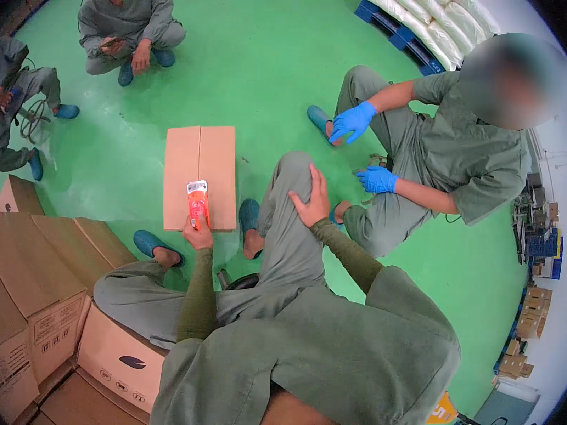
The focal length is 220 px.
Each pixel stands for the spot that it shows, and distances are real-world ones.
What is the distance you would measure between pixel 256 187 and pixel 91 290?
0.80 meters

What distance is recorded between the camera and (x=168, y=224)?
2.090ft

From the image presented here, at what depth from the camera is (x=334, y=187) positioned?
1090 mm

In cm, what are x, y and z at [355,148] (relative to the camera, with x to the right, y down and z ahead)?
(40.7, -36.4, 114.4)

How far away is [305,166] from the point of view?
58.7 centimetres

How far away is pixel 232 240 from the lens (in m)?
0.98

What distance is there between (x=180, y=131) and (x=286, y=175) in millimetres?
410

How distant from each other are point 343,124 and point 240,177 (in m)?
0.53

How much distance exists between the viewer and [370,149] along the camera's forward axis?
118.5 centimetres

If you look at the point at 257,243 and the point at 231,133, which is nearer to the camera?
the point at 231,133

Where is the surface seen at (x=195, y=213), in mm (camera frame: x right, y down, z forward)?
(-240, 1, 564)

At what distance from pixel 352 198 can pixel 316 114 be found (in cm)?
50.6

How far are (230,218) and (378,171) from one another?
560mm

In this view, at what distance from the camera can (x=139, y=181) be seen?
2.727ft

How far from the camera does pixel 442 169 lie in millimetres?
579

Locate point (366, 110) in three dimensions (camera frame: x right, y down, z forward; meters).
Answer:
(0.283, -0.348, 0.644)

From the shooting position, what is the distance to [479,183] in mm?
475

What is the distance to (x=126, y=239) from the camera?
79.5 cm

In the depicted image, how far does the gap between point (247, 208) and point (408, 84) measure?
86.6 cm
